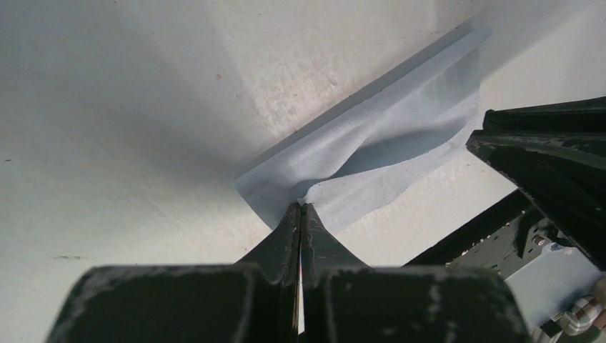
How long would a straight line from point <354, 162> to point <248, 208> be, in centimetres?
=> Estimated: 5.8 centimetres.
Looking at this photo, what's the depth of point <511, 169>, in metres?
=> Roughly 0.139 metres from the viewpoint.
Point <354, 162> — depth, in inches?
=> Estimated at 6.2 inches.
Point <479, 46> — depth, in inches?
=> Around 6.0 inches.
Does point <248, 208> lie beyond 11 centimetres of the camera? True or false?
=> true
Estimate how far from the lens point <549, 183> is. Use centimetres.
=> The camera is 12.9 centimetres from point <549, 183>.
